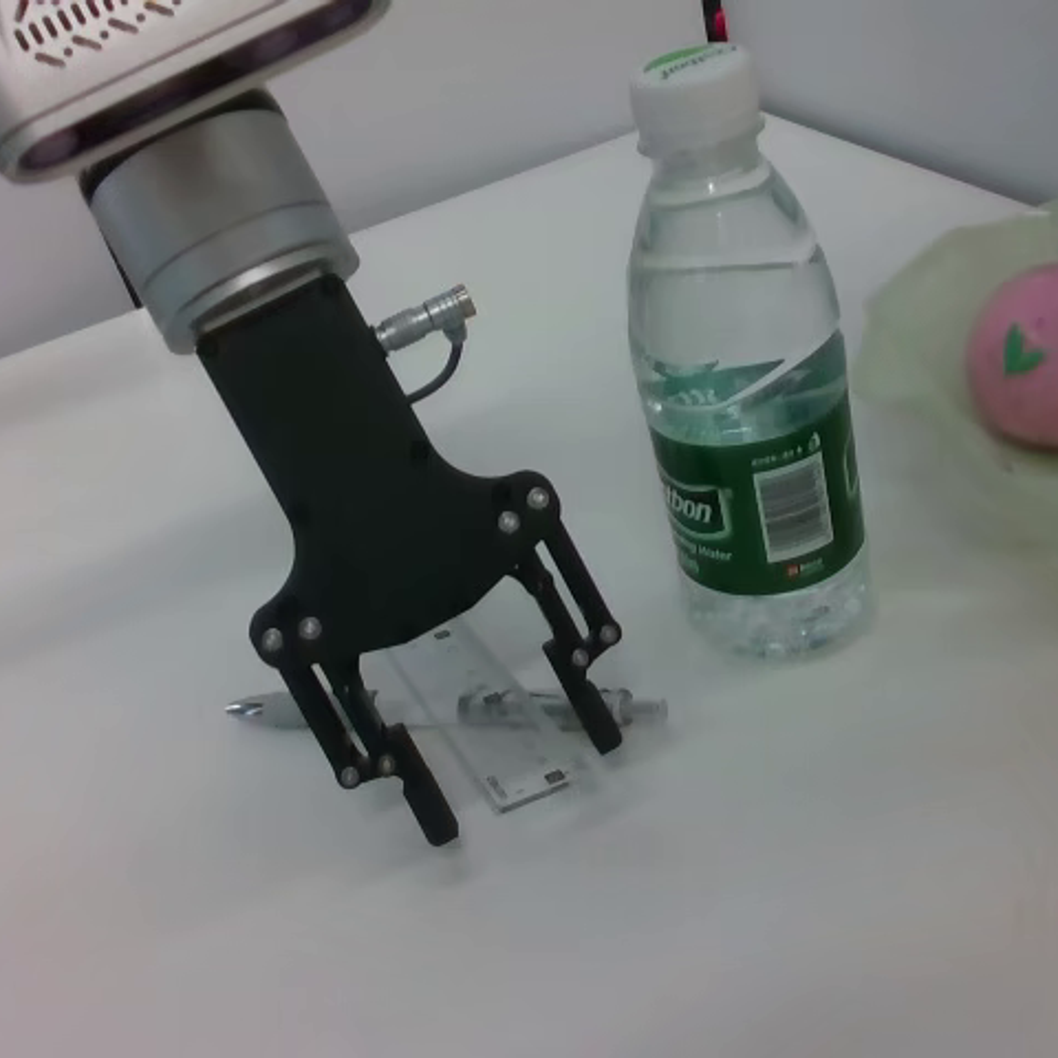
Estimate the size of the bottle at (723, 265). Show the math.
True span ≈ 18.0 cm
Edge pixels: (689, 48), (786, 655)
Apparent span = √((786 − 689)² + (655 − 48)²) = 615 px
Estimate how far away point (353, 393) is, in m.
0.323
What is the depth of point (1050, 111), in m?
0.631
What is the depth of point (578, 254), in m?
0.737
